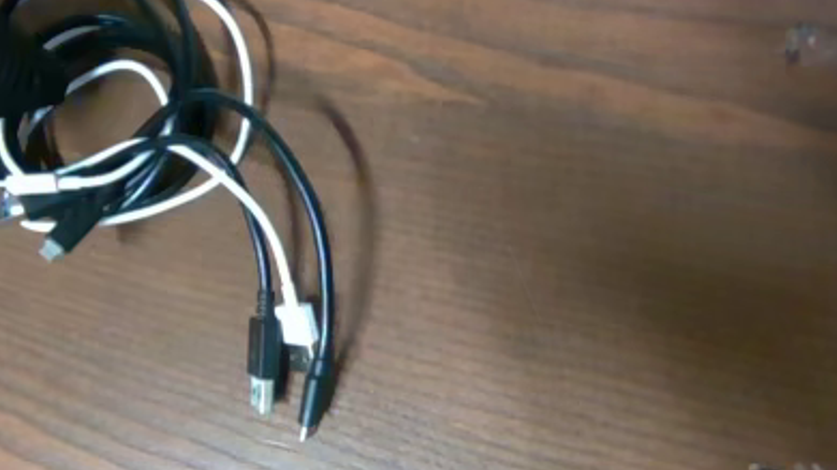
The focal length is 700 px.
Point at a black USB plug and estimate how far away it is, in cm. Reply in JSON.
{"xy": [267, 331], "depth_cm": 24.4}
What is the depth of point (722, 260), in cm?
23.2
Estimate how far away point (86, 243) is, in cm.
27.6
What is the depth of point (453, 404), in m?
0.24
